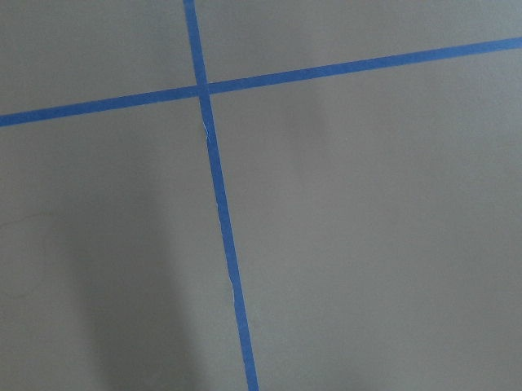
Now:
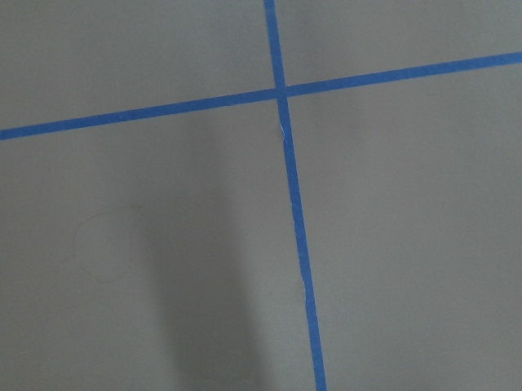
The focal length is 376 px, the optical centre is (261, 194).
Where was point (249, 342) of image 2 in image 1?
[178, 349]
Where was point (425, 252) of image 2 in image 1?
[350, 247]
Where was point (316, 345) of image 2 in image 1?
[247, 347]
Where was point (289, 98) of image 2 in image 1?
[211, 96]
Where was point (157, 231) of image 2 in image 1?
[74, 238]
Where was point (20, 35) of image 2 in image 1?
out of view
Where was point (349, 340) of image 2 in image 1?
[280, 339]
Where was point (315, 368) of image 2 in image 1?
[246, 370]
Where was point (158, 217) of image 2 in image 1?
[75, 223]
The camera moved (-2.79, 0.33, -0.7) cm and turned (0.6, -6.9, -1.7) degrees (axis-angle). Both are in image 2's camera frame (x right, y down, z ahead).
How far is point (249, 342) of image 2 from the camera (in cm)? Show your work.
Same point in image 1: (178, 349)
Lens distortion: small
With the camera's turn undone = (178, 349) rotated by (-0.6, 6.9, 1.7) degrees = (220, 349)
Parallax in x = 220 - 249 = -29 px
Pixels from centre = 220 - 261 = -41 px
Depth = (focal length * move right - pixels from centre * move ahead) / parallax = (376 * (-2.79) - (-41) * (-0.7)) / (-29) = (-1049.04 - 28.7) / (-29) = -1077.74 / (-29) = 37.2 cm
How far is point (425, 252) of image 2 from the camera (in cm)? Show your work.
Same point in image 1: (350, 247)
Lens distortion: small
With the camera's turn undone = (350, 247) rotated by (-0.6, 6.9, 1.7) degrees = (398, 256)
Parallax in x = 398 - 425 = -27 px
Pixels from centre = 398 - 261 = 137 px
Depth = (focal length * move right - pixels from centre * move ahead) / parallax = (376 * (-2.79) - 137 * (-0.7)) / (-27) = (-1049.04 - (-95.9)) / (-27) = -953.14 / (-27) = 35.3 cm
